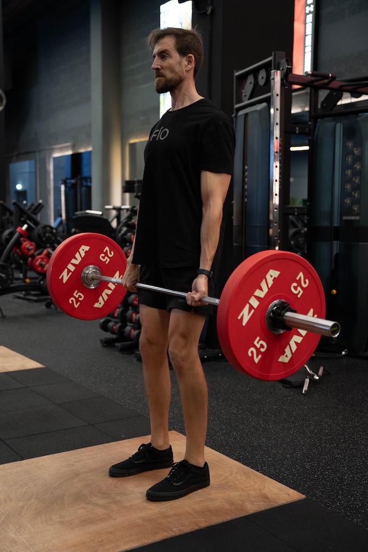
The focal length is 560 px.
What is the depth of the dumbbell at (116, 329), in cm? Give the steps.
Edge pixels: (107, 327), (124, 330)
Actual span ~ 12.3 cm
Apparent span = sqrt((124 - 107)**2 + (330 - 327)**2) = 17 px
Distance from the camera = focal length * actual span / apparent span = 560 * 12.3 / 17 = 405.2 cm
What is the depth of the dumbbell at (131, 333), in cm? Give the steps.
Edge pixels: (123, 331), (139, 337)
Actual span ~ 11.7 cm
Apparent span = sqrt((139 - 123)**2 + (337 - 331)**2) = 17 px
Distance from the camera = focal length * actual span / apparent span = 560 * 11.7 / 17 = 385.4 cm
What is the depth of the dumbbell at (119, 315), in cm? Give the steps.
Edge pixels: (109, 315), (126, 315)
Actual span ~ 12.3 cm
Apparent span = 126 - 109 = 17 px
Distance from the camera = focal length * actual span / apparent span = 560 * 12.3 / 17 = 405.2 cm
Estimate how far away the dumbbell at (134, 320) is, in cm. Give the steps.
Edge pixels: (134, 310), (137, 328)
Actual span ~ 12.7 cm
Apparent span = sqrt((137 - 134)**2 + (328 - 310)**2) = 18 px
Distance from the camera = focal length * actual span / apparent span = 560 * 12.7 / 18 = 395.1 cm
